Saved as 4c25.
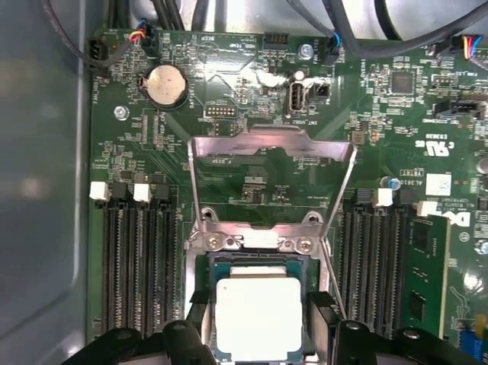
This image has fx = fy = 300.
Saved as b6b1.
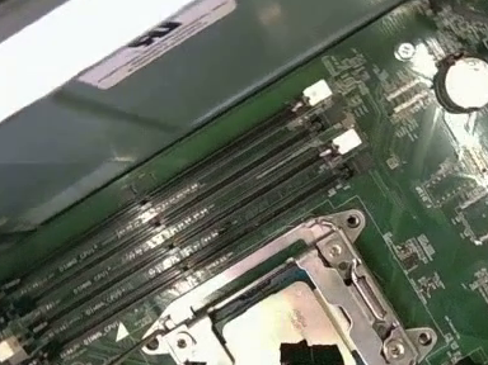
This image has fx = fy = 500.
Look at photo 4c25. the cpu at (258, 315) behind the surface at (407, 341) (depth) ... 2.5 in
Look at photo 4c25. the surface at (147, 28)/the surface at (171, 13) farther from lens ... the surface at (171, 13)
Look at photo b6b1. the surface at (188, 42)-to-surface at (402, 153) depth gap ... 3.8 in
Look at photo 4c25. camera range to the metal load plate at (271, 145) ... 6.3 in
